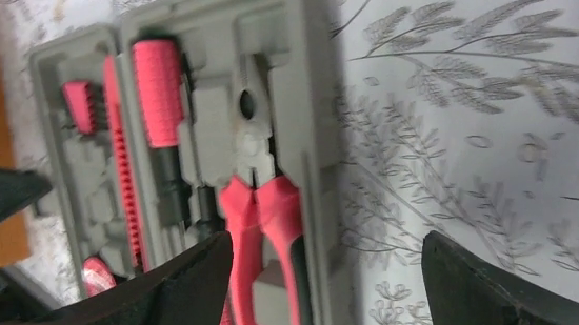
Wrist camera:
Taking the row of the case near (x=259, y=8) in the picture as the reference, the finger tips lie below it.
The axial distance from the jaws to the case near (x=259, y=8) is 0.088 m.
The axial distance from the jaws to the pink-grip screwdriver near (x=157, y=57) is 0.095 m.
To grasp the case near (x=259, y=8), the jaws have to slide left.
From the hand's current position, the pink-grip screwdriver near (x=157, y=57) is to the left.
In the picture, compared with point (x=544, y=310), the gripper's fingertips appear higher.
